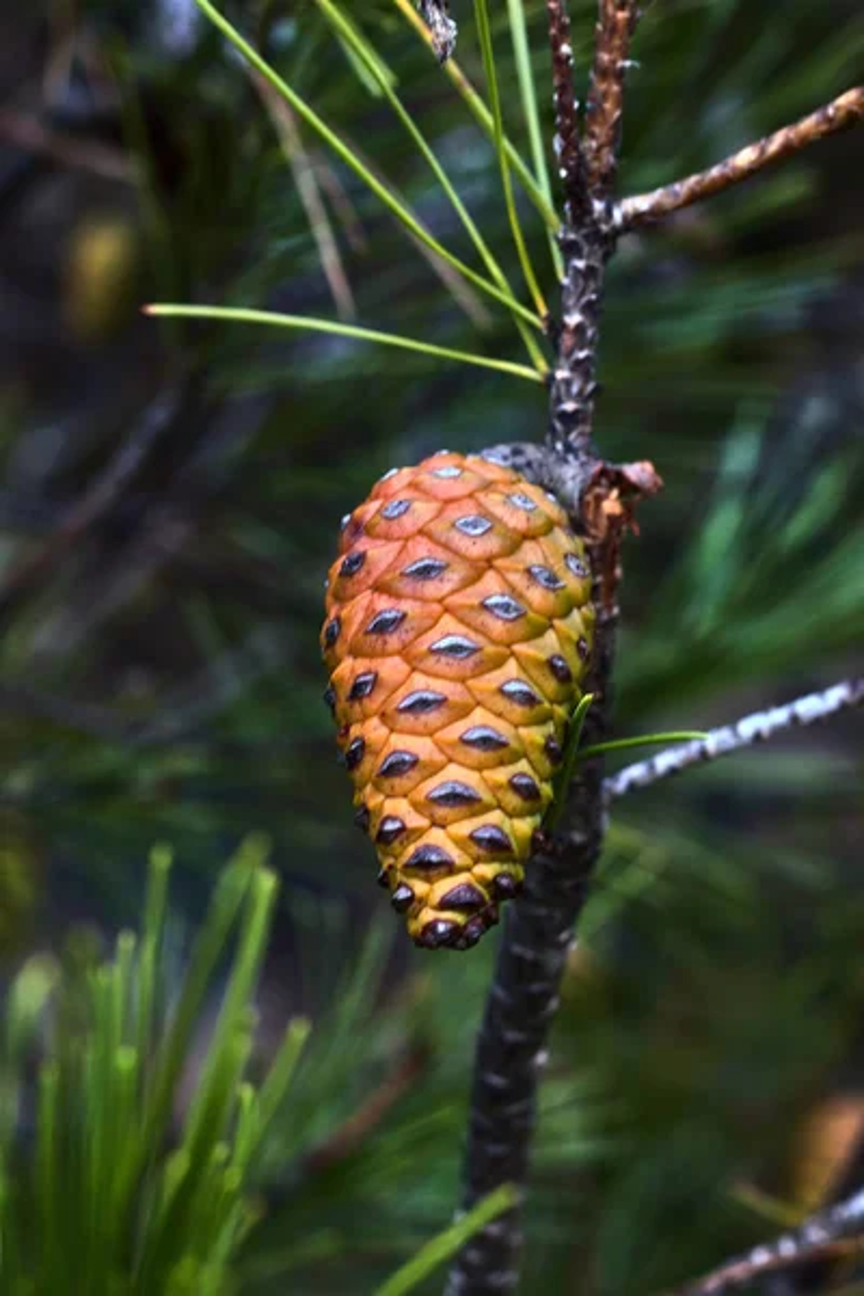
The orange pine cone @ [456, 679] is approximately four centimetres in width.
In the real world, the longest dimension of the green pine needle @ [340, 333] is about seven centimetres.
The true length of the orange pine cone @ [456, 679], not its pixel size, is eight centimetres.
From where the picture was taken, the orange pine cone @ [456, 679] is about forty centimetres away.
